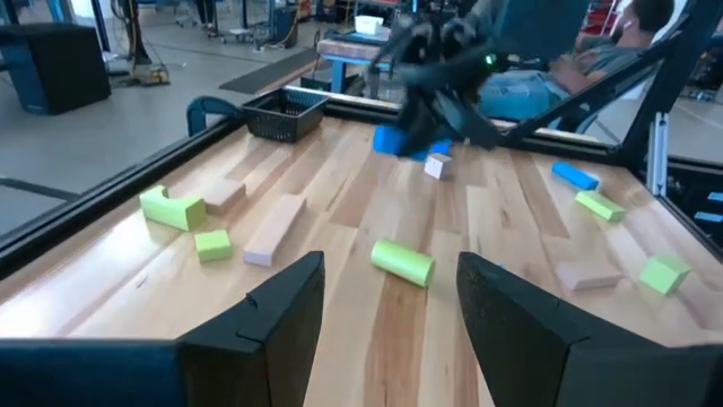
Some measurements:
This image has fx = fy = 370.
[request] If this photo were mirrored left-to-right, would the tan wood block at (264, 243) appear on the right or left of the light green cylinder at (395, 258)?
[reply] right
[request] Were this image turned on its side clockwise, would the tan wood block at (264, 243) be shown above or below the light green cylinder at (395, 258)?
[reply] above
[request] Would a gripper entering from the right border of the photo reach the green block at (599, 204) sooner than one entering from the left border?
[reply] yes
